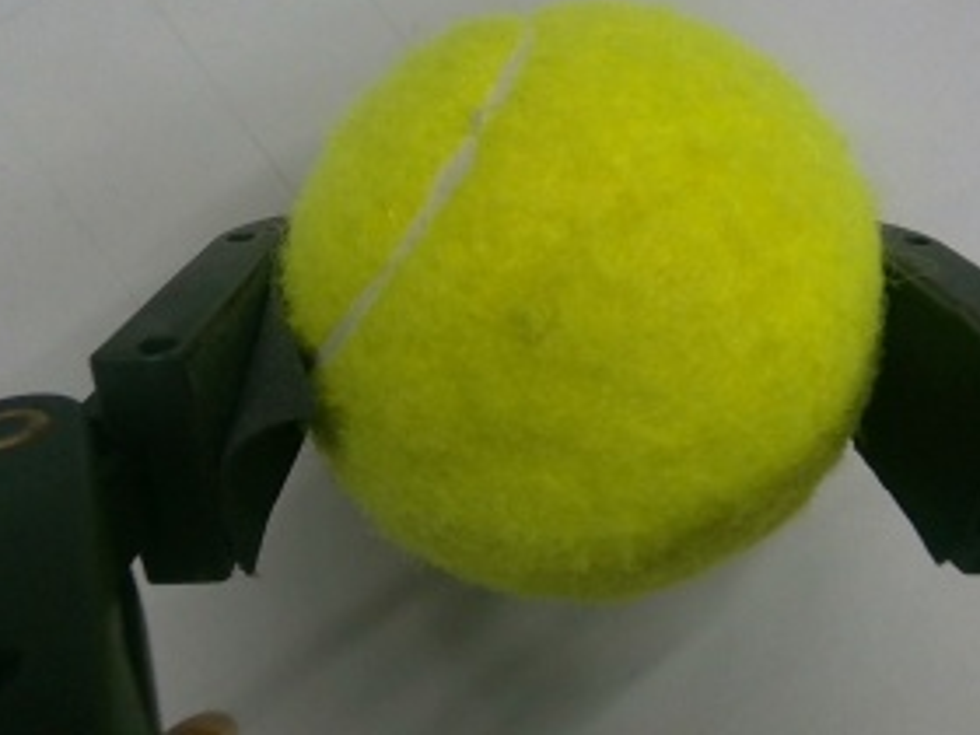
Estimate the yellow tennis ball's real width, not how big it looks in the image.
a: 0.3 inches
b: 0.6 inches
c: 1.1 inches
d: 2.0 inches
d
